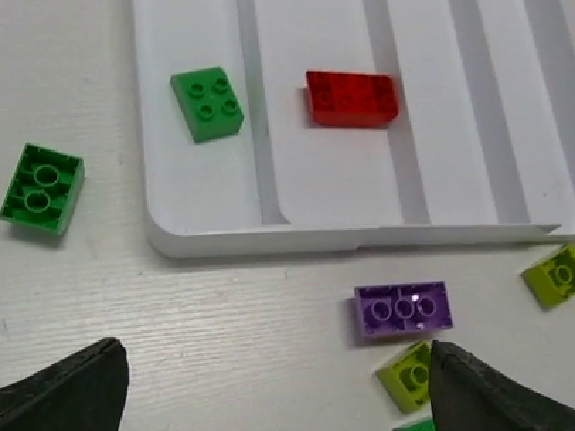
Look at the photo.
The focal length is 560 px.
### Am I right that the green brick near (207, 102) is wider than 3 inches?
no

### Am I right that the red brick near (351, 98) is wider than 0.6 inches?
yes

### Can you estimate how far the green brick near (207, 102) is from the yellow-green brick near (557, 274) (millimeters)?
269 millimeters

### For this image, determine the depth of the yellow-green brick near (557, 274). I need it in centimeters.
39.5 centimeters

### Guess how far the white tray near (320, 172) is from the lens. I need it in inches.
15.0 inches

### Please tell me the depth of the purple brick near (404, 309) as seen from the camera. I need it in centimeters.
35.9 centimeters

